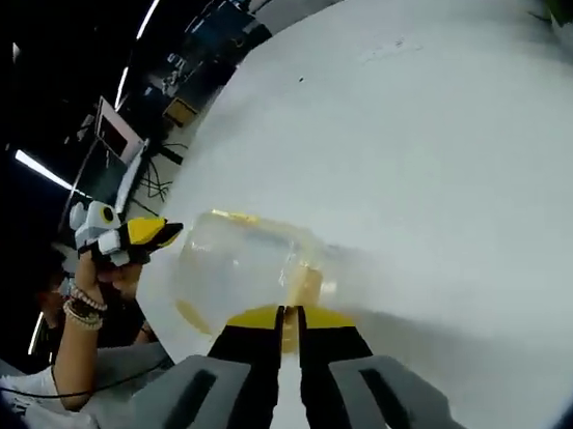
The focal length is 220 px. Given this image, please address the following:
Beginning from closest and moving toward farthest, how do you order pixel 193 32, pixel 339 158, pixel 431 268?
1. pixel 431 268
2. pixel 339 158
3. pixel 193 32

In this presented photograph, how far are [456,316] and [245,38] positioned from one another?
5.63 metres

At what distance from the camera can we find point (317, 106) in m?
0.31

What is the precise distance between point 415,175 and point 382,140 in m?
0.06

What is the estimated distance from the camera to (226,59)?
4163 millimetres

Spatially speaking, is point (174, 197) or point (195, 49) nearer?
point (174, 197)

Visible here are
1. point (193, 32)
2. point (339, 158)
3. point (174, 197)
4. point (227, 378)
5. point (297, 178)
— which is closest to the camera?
point (227, 378)

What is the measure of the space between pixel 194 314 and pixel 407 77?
38.8 centimetres

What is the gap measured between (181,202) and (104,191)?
18.415 ft

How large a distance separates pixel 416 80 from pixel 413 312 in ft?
0.88

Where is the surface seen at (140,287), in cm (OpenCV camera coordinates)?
(-44.6, 22.8, 54.0)

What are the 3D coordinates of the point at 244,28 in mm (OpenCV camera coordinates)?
(-912, -4049, 3434)

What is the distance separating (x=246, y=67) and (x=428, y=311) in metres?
0.96

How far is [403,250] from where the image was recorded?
0.529 ft

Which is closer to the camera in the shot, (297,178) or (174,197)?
(297,178)

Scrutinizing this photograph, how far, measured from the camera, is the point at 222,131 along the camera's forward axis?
0.54m

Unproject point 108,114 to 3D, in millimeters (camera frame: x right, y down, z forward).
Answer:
(-613, -341, 509)

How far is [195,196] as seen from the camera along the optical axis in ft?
1.55

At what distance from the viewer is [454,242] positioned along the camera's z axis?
13.4 cm

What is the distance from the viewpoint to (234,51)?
403.3cm

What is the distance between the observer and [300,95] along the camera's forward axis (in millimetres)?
359

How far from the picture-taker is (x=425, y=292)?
0.447 ft

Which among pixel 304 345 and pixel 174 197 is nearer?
pixel 304 345
